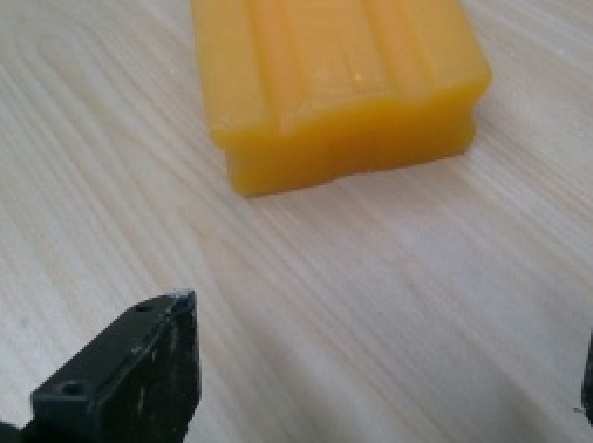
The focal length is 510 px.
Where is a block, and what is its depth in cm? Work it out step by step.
Location: (338, 83)
Opposite edges: (202, 98), (479, 98)
Size in pixels = 479 - 202 = 277 px
Physical size ~ 7.1 cm
Depth = focal length * physical size / size in pixels = 510 * 7.1 / 277 = 13.1 cm
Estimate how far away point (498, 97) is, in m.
0.156
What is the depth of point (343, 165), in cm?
14.5
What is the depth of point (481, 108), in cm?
15.5
